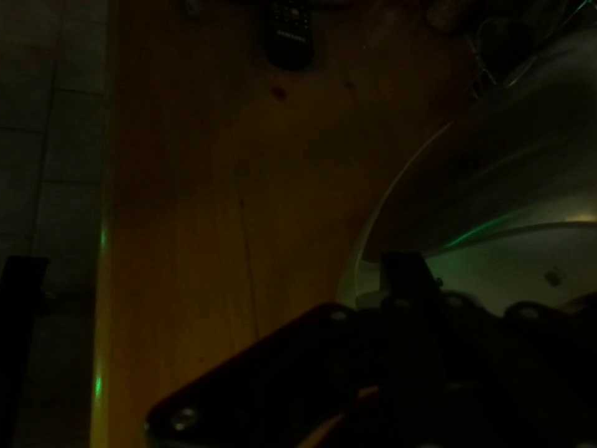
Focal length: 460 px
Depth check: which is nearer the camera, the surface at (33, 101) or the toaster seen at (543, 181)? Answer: The toaster seen at (543, 181) is nearer.
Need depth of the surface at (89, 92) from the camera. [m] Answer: Estimated at 1.339 m.
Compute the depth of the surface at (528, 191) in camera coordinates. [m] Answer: The camera is 0.192 m from the surface at (528, 191).
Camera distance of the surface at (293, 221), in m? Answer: I'd say 0.326 m.
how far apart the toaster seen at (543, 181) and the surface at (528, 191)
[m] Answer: About 0.007 m apart.
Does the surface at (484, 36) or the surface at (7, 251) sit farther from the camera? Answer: My answer is the surface at (7, 251).
